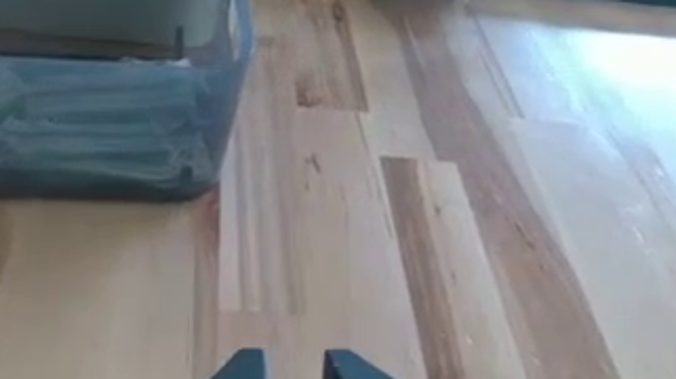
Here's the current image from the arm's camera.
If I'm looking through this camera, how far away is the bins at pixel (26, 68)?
The picture puts the bins at pixel (26, 68) at a depth of 26.5 cm.
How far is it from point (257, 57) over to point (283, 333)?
Straight-line distance, point (257, 57) to point (283, 333): 21.0 cm.
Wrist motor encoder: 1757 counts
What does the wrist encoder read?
1757 counts
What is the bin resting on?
The bin is on a wooden surface made of light and dark strips.
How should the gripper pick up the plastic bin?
Grip its rim firmly and lift it slowly, keeping it level so nothing spills out.
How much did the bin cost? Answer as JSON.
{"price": null, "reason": "can't tell from the photo"}
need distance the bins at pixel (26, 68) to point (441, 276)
Point (441, 276) lies at a distance from the bins at pixel (26, 68) of about 20.5 cm.
